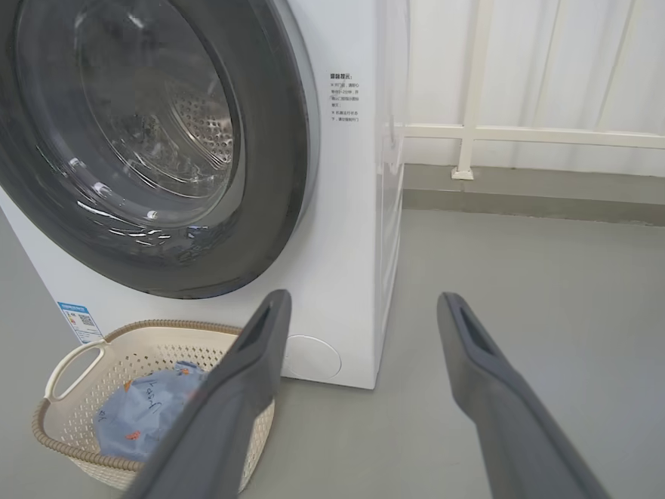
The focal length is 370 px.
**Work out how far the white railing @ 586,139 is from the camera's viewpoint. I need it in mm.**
around 1037 mm

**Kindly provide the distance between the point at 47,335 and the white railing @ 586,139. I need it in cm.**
around 143.0 cm

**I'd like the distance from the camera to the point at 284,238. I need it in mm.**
around 407 mm

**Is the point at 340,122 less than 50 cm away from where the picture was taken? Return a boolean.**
true

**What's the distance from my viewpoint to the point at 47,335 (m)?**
around 0.771 m

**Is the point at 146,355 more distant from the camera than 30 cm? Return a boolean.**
true

